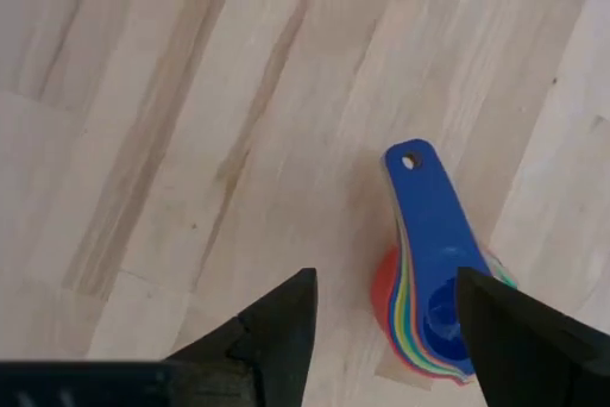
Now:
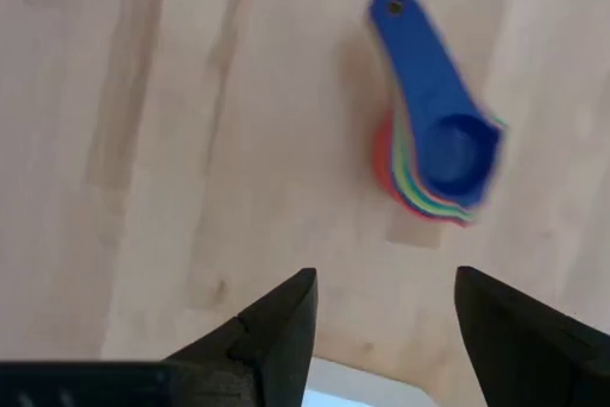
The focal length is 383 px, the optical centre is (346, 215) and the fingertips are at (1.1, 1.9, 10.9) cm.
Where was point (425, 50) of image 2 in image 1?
[437, 208]
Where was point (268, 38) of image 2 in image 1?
[281, 160]
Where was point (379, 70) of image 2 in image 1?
[390, 209]
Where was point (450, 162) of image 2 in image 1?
[450, 324]
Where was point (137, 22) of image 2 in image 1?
[150, 132]
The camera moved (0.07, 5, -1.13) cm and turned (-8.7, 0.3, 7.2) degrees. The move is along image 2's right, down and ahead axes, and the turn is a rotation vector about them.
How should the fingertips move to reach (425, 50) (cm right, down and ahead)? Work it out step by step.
In image 1: (437, 208)
Lens distortion: small
With the camera's turn undone = (437, 208) rotated by (8.7, -0.3, -7.2) degrees = (431, 138)
Shift in y = 138 - 50 = 88 px
Pixels from centre = 138 - 215 = -77 px
Depth = (focal length * move down - pixels from centre * move ahead) / shift = (383 * 5 - (-77) * (-1.13)) / 88 = (1915 - 87.01) / 88 = 1827.99 / 88 = 20.8 cm
Right of the camera = (x - centre x) * depth / focal length = (425 - 346) * 20.8 / 383 = 4.3 cm
Down from the camera = (y - centre y) * depth / focal length = (50 - 215) * 20.8 / 383 = -9.0 cm
Offset = (right, down, depth) - fingertips = (4.3, -9.0, 20.8) - (1.1, 1.9, 10.9) = (3.2, -10.9, 9.9) cm
Is that point where the fingertips would close? no
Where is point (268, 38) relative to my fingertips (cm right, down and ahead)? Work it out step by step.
In image 1: (281, 160)
Lens distortion: small
With the camera's turn undone = (281, 160) rotated by (8.7, -0.3, -7.2) degrees = (266, 108)
Shift in y = 108 - 38 = 70 px
Pixels from centre = 108 - 215 = -107 px
Depth = (focal length * move down - pixels from centre * move ahead) / shift = (383 * 5 - (-107) * (-1.13)) / 70 = (1915 - 120.91) / 70 = 1794.09 / 70 = 25.6 cm
Right of the camera = (x - centre x) * depth / focal length = (268 - 346) * 25.6 / 383 = -5.2 cm
Down from the camera = (y - centre y) * depth / focal length = (38 - 215) * 25.6 / 383 = -11.8 cm
Offset = (right, down, depth) - fingertips = (-5.2, -11.8, 25.6) - (1.1, 1.9, 10.9) = (-6.3, -13.7, 14.7) cm
Is that point where the fingertips would close? no
